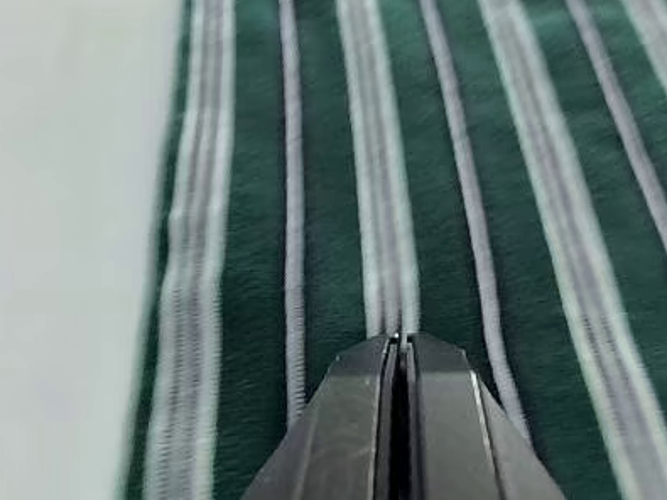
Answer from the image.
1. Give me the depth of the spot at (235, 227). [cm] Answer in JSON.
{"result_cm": 12.1}
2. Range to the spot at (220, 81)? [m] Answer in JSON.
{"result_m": 0.150}
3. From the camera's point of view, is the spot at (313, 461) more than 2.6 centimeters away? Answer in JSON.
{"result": true}
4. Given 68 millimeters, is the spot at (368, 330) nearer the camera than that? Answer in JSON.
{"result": false}
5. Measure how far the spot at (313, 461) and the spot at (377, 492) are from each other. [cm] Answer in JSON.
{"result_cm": 0.9}
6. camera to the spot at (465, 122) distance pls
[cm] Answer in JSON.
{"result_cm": 13.3}
